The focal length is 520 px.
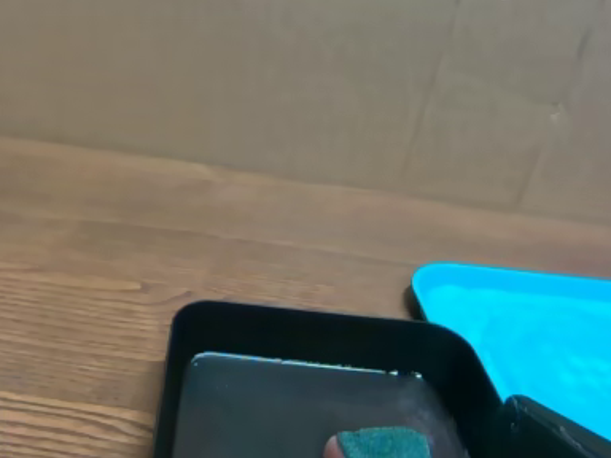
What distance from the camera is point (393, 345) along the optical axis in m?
0.345

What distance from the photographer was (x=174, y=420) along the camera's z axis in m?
0.280

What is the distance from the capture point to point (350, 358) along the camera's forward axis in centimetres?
34.7

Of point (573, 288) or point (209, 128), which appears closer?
point (573, 288)

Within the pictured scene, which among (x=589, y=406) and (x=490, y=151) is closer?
(x=589, y=406)

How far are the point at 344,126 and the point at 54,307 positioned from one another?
376 mm

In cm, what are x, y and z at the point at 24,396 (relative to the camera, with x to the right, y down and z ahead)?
(-16.0, 9.6, 27.6)

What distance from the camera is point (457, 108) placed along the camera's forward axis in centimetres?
59.6

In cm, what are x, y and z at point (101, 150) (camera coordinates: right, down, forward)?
(-24.3, -9.4, 59.0)

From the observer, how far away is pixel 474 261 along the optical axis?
52.6 cm

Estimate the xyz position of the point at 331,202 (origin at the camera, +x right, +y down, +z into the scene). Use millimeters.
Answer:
(27, -29, 584)

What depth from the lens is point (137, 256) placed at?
0.420m

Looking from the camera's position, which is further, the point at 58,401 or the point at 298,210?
the point at 298,210

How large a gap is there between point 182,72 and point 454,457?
0.450 m

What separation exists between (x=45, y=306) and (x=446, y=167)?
46.5cm

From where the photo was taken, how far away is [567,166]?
63.7cm

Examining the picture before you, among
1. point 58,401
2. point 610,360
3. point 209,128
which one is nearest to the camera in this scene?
point 58,401

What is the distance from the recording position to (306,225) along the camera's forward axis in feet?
1.727

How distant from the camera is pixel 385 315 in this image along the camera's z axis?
0.419 meters

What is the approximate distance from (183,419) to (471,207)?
0.465 metres

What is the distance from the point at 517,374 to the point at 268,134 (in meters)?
0.357

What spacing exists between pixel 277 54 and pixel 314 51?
3.9 cm

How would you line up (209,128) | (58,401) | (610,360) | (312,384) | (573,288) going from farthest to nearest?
1. (209,128)
2. (573,288)
3. (610,360)
4. (312,384)
5. (58,401)
